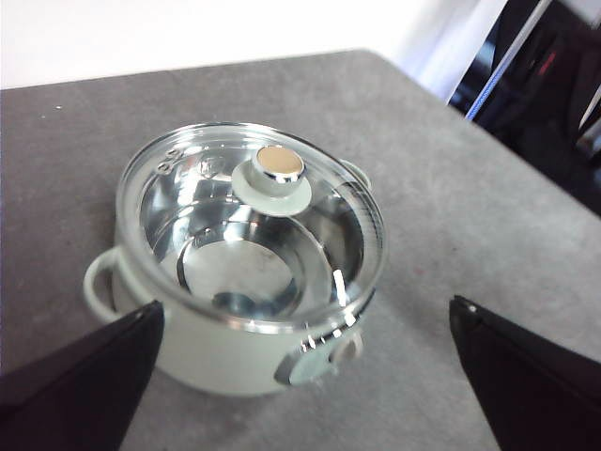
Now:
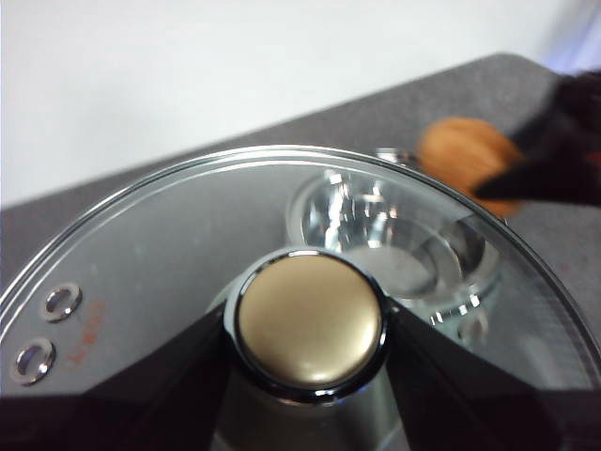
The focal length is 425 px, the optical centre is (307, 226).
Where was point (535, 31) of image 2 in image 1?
[396, 33]
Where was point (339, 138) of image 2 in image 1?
[194, 109]
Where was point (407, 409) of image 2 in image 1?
on the gripper
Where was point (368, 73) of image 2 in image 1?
[232, 40]
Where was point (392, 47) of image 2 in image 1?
[261, 16]
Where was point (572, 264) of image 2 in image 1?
[425, 269]
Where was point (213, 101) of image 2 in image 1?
[23, 33]
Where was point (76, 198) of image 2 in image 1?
out of view
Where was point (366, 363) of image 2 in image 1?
moved
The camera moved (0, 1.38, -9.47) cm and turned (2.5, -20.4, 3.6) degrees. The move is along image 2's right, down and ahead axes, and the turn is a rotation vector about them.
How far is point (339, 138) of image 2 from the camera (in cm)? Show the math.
In image 1: (194, 109)
Lens distortion: small
Corrected for the turn = (194, 109) rotated by (-2.5, 20.4, -3.6) degrees = (342, 135)
Shift in x = 342 - 339 = 3 px, too small to triangulate
Depth by eye ~ 81.3 cm
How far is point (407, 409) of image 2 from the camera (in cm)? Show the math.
In image 1: it moves with the camera, so can't triangulate
Depth by eye ~ 10.4 cm
